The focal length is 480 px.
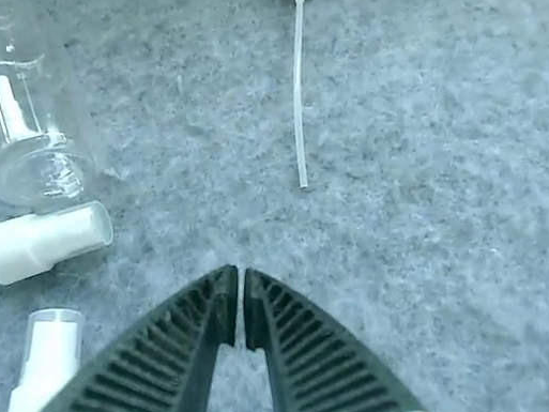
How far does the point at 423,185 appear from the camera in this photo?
0.595ft

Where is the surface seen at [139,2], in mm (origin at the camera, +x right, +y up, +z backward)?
(-66, 100, -235)

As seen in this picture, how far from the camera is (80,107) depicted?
213mm

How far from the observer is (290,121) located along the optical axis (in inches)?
7.82

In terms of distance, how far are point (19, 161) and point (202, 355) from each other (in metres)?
0.109

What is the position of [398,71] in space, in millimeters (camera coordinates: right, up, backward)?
(53, 57, -203)

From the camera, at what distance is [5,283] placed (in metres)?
0.171

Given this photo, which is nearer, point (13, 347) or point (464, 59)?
point (13, 347)

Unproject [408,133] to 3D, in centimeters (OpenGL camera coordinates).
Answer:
(5.3, 2.9, -19.1)

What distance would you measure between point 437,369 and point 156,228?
0.361 feet

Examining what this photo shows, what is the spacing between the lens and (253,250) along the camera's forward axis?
0.178m

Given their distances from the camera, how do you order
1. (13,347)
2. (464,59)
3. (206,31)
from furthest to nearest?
(206,31) > (464,59) > (13,347)

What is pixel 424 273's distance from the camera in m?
0.169

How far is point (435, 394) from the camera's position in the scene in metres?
0.154

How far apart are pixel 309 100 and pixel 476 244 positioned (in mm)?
87

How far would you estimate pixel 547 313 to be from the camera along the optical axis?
6.27 inches

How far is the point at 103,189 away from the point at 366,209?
0.343 feet

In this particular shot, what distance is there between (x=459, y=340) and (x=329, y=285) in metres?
0.045

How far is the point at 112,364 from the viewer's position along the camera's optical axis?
3.58 inches

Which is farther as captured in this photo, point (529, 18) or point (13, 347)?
point (529, 18)

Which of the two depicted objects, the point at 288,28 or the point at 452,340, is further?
the point at 288,28

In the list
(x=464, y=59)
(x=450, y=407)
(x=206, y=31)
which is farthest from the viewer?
(x=206, y=31)

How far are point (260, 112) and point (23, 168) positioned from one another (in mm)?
92
